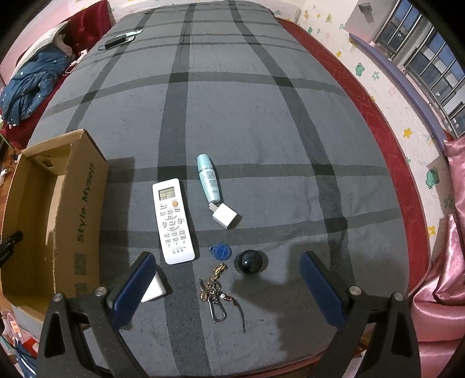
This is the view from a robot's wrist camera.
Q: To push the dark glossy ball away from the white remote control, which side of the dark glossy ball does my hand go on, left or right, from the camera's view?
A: left
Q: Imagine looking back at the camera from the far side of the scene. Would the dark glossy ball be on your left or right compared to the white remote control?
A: left
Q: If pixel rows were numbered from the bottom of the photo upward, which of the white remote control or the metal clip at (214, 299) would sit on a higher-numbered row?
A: the white remote control
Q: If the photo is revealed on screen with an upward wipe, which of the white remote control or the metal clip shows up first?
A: the metal clip
